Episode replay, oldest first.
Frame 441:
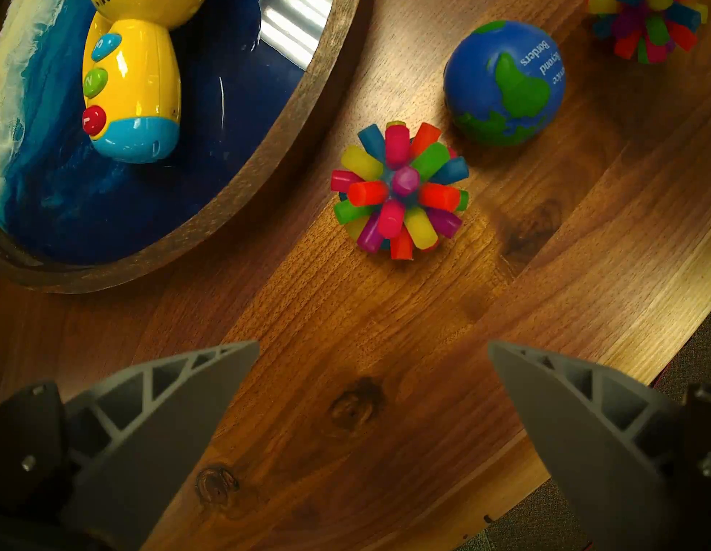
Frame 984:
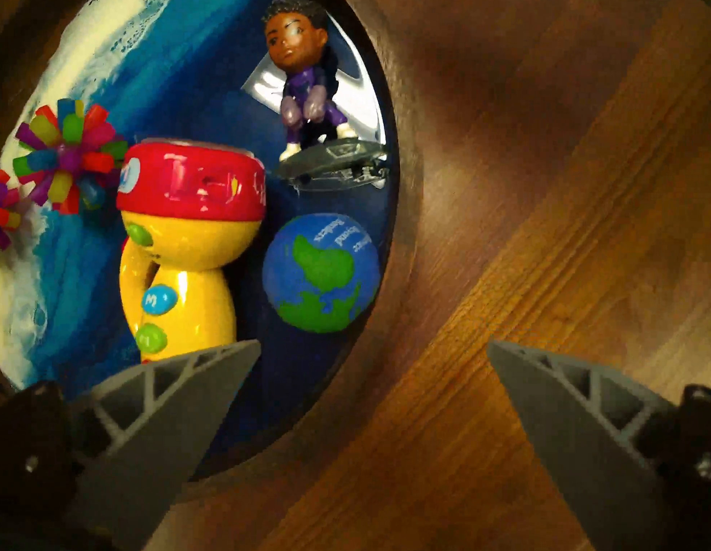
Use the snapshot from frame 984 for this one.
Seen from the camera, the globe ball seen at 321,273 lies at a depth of 16.9 centimeters.
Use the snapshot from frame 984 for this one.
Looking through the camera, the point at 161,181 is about 15.4 centimeters away.
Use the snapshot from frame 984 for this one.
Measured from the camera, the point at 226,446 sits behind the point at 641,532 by 19.3 centimeters.
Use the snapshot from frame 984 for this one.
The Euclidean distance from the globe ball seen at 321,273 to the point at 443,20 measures 20.5 centimeters.
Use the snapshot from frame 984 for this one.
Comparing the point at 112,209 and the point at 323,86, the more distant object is the point at 112,209.
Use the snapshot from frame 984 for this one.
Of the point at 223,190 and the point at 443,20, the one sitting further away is the point at 443,20.
